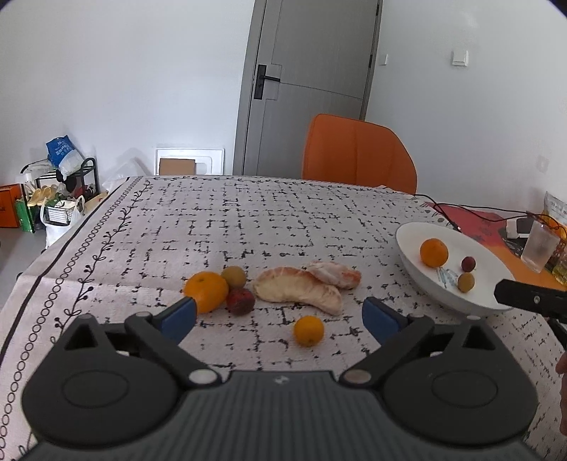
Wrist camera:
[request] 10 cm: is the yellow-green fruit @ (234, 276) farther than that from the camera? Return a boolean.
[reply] True
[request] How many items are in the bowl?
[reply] Three items.
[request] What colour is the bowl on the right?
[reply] The bowl is white.
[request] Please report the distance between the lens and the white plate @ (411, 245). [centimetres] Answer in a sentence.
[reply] The camera is separated from the white plate @ (411, 245) by 33.8 cm.
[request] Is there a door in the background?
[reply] Yes, there is a door behind the table.
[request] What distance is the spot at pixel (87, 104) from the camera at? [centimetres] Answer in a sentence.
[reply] Relative to the camera, the spot at pixel (87, 104) sits at a depth of 123.9 cm.
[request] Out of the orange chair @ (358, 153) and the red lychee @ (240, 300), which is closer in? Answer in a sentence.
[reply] When the orange chair @ (358, 153) and the red lychee @ (240, 300) are compared by distance to the camera, the closer is the red lychee.
